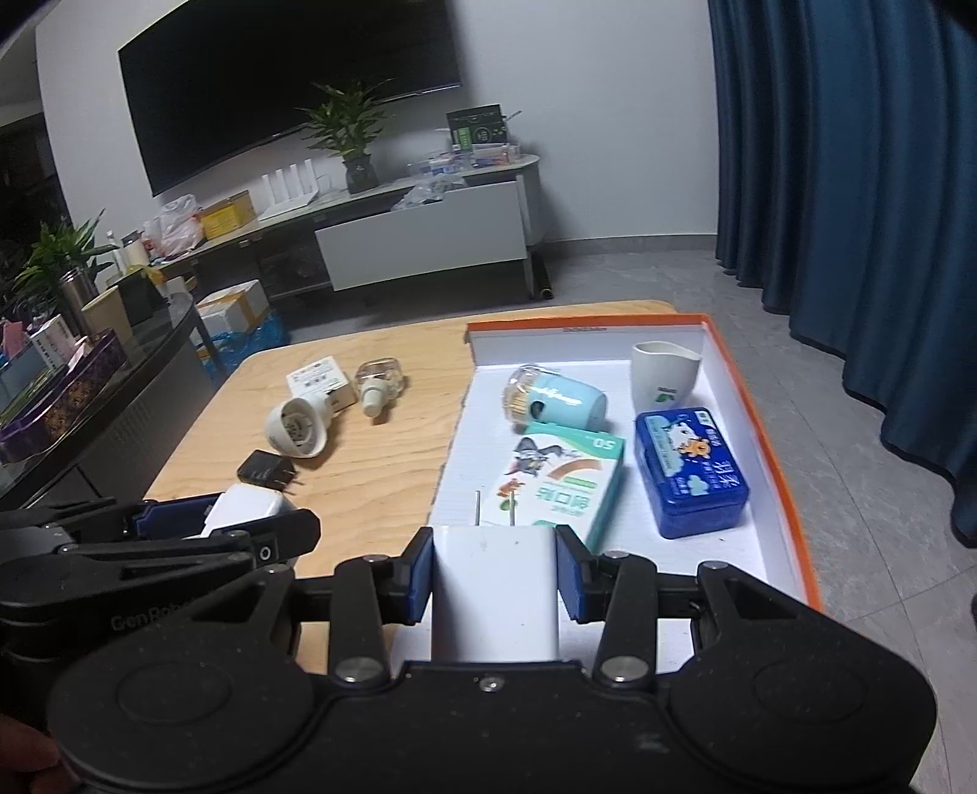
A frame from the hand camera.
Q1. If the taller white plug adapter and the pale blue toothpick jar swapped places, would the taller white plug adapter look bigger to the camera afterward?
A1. No.

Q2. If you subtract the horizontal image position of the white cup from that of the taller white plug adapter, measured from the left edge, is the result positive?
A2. No.

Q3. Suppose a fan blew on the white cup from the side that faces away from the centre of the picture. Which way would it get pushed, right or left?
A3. Left.

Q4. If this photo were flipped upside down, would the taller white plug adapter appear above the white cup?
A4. Yes.

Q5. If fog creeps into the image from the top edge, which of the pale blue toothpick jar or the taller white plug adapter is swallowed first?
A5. The pale blue toothpick jar.

